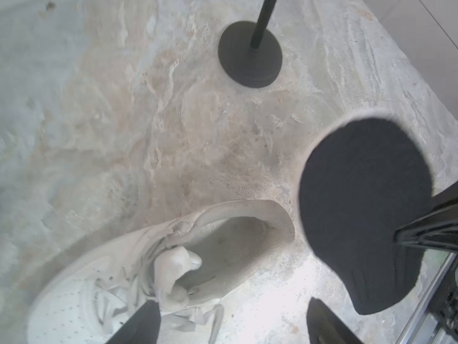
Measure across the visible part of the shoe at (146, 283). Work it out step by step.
True size ≈ 26.2 cm
Edges: (27, 323), (293, 235)
Size in the image = √((293 - 27)² + (323 - 235)²) = 280 px
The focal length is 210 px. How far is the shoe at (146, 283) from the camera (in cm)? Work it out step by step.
Depth = focal length · true size / size in the image = 210 · 26.2 / 280 = 19.6 cm
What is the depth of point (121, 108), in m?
0.293
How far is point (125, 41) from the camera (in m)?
0.313
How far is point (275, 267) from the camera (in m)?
0.306
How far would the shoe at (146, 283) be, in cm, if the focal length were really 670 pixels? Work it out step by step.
Depth = focal length · true size / size in the image = 670 · 26.2 / 280 = 62.7 cm
